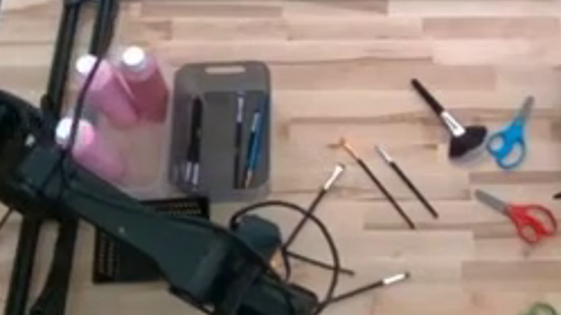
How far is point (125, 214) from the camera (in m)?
0.677
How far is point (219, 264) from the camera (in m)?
0.710
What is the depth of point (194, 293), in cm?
69.4
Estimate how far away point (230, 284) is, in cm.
74.5
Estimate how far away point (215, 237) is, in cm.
71.3
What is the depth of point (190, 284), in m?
0.695
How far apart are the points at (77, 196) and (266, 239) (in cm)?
26.9
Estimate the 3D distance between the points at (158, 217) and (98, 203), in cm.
5.9
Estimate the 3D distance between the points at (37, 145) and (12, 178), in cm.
3.6
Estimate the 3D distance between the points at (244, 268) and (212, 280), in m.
0.051
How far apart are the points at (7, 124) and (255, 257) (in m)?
0.277
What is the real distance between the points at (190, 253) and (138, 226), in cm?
5.7
